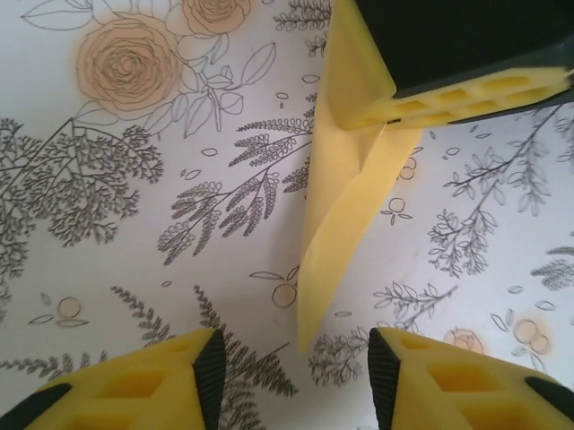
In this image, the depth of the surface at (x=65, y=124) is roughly 12.7 cm.
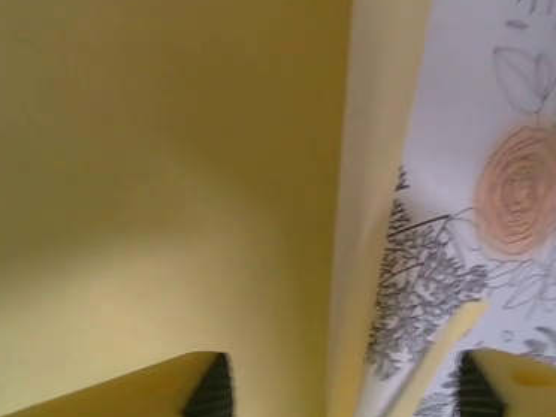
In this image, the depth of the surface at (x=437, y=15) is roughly 13.5 cm.
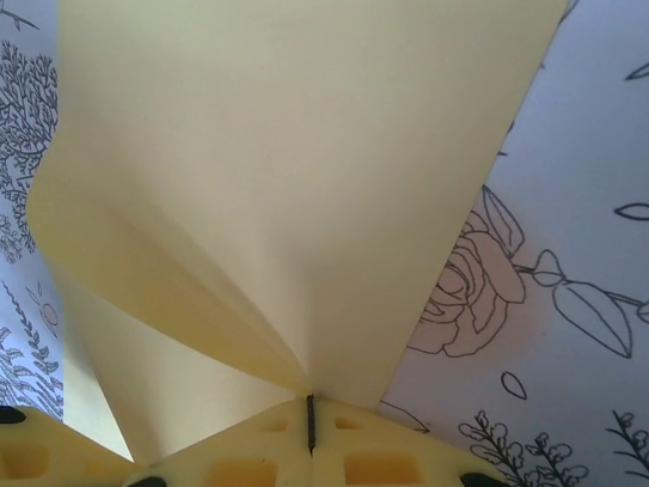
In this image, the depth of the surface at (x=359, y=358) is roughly 8.4 cm.
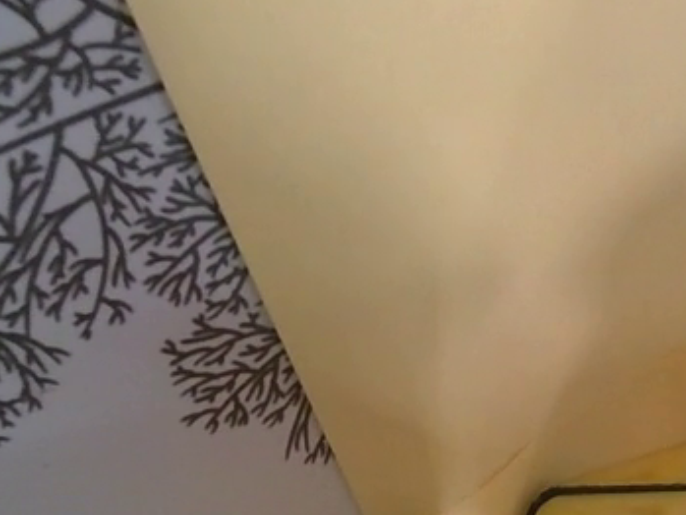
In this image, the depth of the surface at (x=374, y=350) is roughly 7.8 cm.
